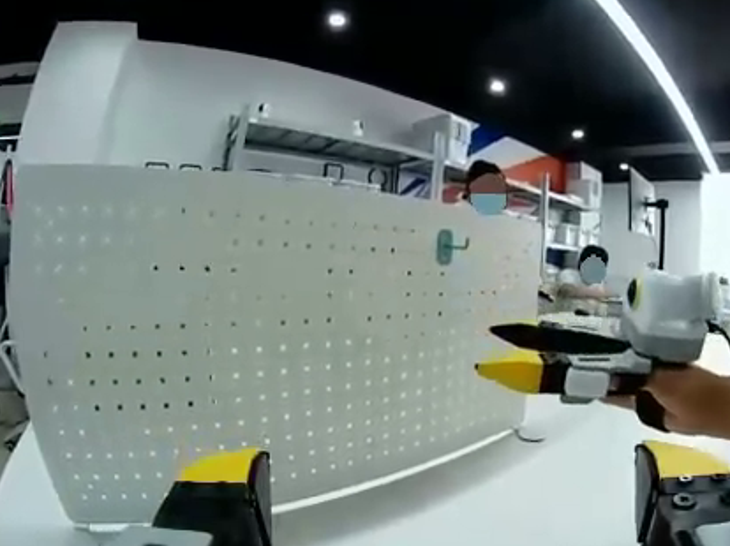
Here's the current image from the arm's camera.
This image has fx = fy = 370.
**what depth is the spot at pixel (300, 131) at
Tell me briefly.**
The distance between the lens and the spot at pixel (300, 131) is 226.9 cm.

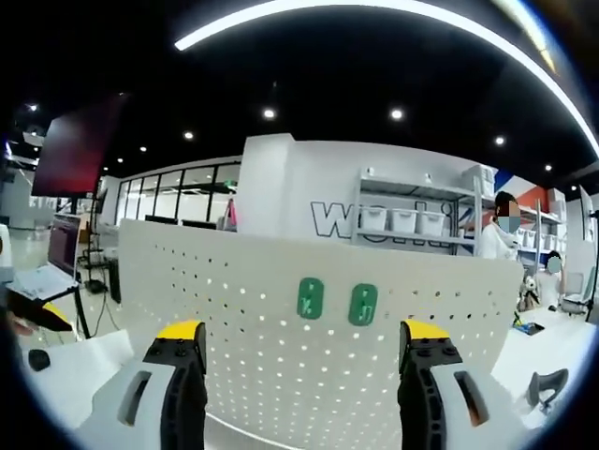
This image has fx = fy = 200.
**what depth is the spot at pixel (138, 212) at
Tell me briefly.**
The distance between the lens and the spot at pixel (138, 212) is 425.7 cm.

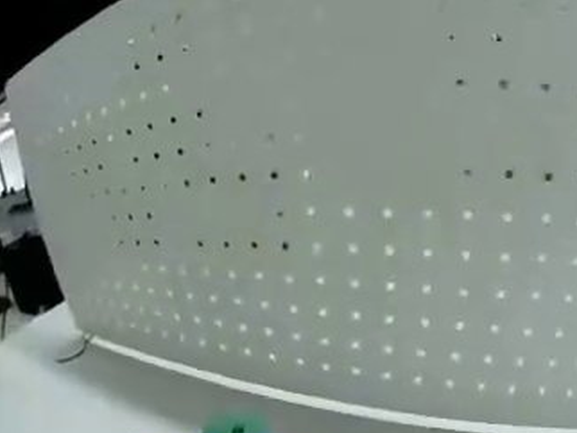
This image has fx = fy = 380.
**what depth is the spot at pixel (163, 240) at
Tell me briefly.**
The distance between the lens and the spot at pixel (163, 240) is 32.4 cm.

